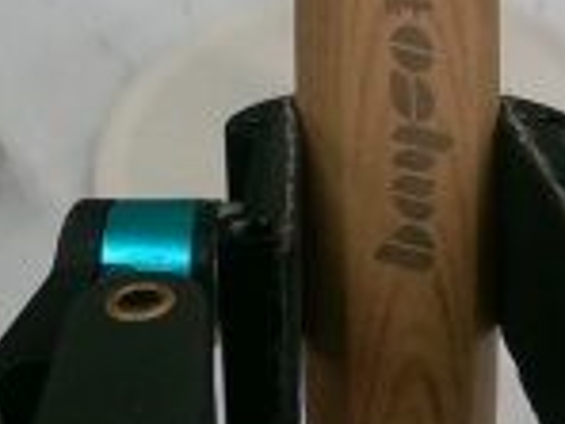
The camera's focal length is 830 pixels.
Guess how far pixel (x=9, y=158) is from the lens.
362 mm
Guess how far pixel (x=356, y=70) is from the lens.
84 mm
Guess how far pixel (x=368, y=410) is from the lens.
90 mm
